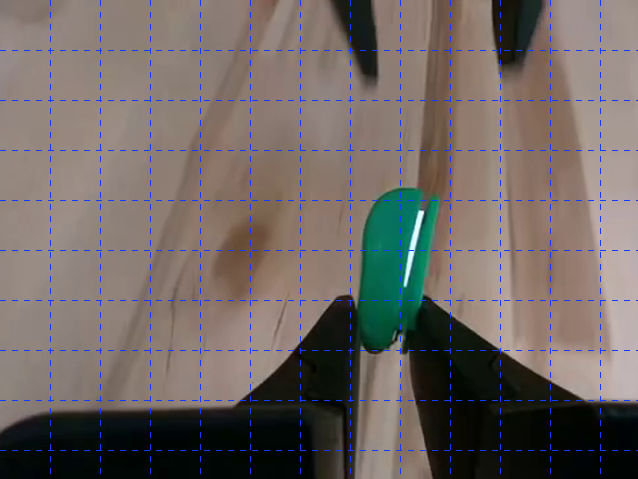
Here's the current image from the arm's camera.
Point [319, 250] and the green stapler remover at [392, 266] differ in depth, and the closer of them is the green stapler remover at [392, 266].
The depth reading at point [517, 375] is 6.4 cm.
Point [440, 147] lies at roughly 20.6 cm from the camera.
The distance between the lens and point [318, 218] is 17.7 cm.
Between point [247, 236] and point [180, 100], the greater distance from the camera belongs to point [180, 100].
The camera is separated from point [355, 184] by 18.8 cm.
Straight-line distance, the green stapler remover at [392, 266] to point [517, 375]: 3.9 cm.
